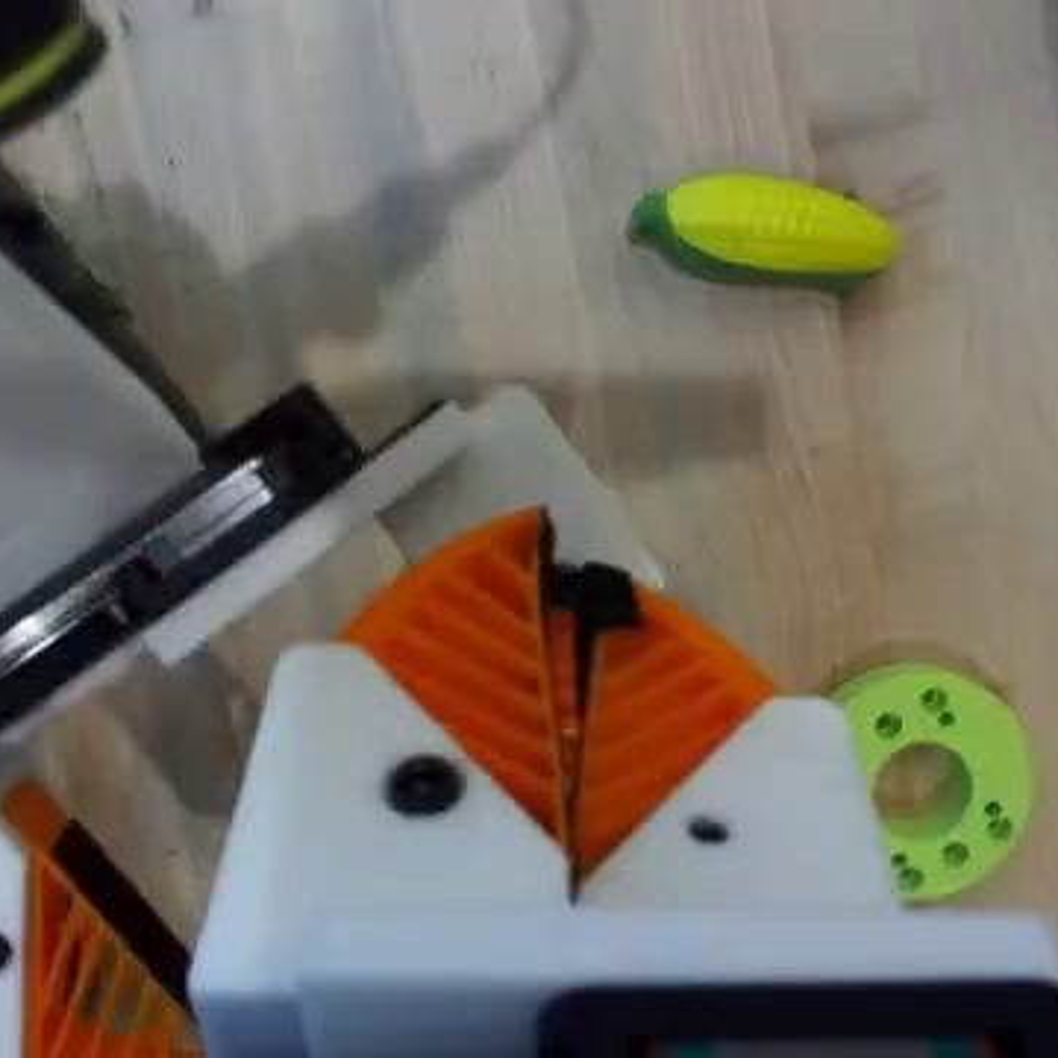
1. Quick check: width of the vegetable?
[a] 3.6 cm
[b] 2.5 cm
[a] 3.6 cm
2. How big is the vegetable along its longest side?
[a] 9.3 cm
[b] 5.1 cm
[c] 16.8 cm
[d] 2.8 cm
[a] 9.3 cm
